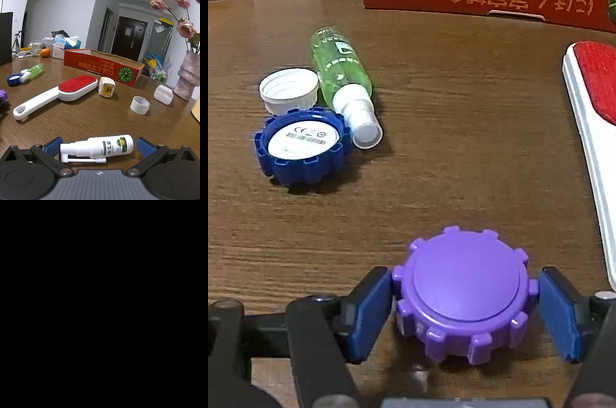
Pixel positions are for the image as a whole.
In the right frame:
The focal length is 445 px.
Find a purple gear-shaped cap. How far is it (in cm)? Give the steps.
Pixel: (463, 295)
Endpoints: (398, 290), (530, 300)
Size in the image = sqrt((530 - 398)^2 + (300 - 290)^2) = 132 px
Physical size ≈ 4.4 cm
Distance from the camera = focal length * physical size / size in the image = 445 * 4.4 / 132 = 14.8 cm
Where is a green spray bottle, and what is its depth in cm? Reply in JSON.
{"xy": [345, 81], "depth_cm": 25.8}
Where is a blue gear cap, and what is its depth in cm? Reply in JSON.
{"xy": [303, 145], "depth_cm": 22.1}
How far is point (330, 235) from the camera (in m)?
0.201
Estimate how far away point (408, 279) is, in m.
0.145
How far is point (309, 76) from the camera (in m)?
0.279
